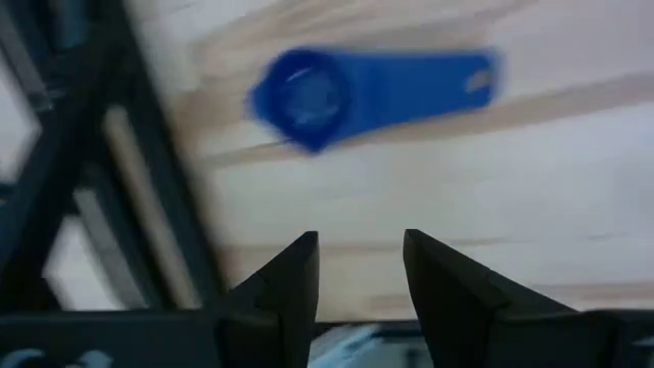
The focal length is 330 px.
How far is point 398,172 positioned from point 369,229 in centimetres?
4.6

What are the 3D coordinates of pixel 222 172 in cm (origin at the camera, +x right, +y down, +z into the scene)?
(-8.6, -1.2, 26.4)

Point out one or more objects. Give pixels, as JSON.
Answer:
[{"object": "black frame rail", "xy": [156, 183]}]

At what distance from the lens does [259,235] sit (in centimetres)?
26.7

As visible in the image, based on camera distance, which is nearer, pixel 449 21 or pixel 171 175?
pixel 449 21

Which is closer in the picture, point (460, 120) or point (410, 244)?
point (410, 244)

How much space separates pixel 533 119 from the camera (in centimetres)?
17.9

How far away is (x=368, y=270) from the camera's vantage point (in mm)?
240

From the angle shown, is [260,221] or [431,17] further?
[260,221]

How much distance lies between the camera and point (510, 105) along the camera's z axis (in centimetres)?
18.1

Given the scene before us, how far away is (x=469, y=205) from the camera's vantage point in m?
0.20

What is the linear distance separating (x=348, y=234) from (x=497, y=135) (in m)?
0.12

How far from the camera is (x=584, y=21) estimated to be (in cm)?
16.1

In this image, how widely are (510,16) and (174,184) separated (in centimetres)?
25.1

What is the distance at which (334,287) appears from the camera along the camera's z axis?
0.25 m

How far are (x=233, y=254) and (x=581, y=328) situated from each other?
27.2cm

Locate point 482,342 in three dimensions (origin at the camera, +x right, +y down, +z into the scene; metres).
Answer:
(0.029, 0.029, 0.061)

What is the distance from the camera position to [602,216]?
0.588 ft
